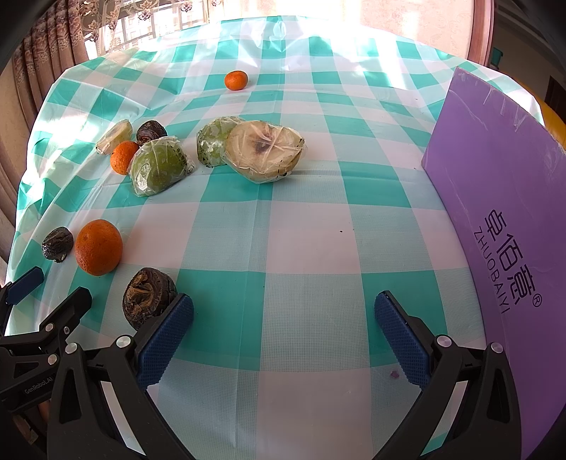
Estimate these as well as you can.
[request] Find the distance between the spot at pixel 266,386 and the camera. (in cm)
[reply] Roughly 8.7 centimetres from the viewpoint.
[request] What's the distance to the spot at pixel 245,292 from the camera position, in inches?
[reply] I'd say 4.6 inches.
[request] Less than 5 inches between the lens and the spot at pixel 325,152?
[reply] No
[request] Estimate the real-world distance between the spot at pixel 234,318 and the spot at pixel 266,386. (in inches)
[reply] Roughly 1.6 inches.
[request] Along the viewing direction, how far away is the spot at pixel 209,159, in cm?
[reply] The camera is 17.9 centimetres from the spot at pixel 209,159.
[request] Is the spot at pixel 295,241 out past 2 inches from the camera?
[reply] Yes
